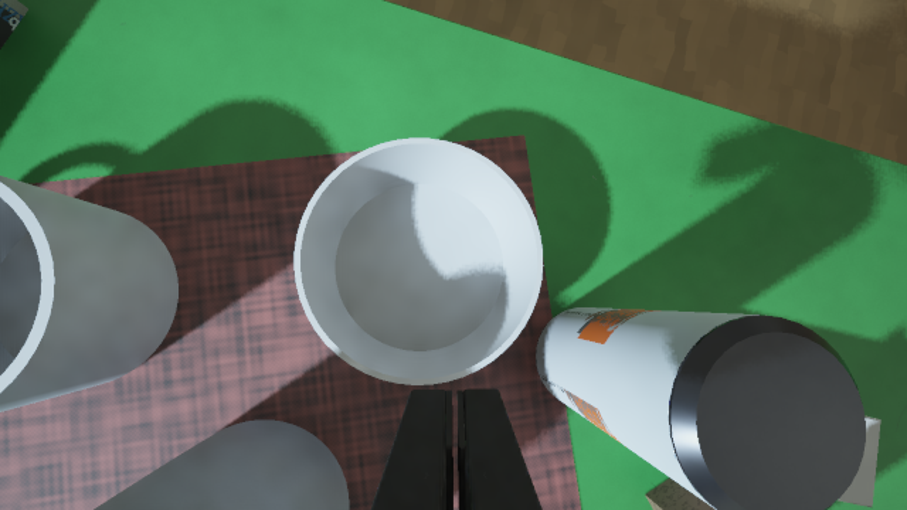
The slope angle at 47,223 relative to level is 89 degrees.
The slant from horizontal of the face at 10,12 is 90 degrees.
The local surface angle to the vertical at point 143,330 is 0 degrees.
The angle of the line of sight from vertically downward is 8 degrees.
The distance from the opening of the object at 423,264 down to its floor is 5 centimeters.
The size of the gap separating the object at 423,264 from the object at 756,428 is 2 centimeters.
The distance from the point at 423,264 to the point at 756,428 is 16 centimeters.
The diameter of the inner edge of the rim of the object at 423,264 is 10 centimeters.
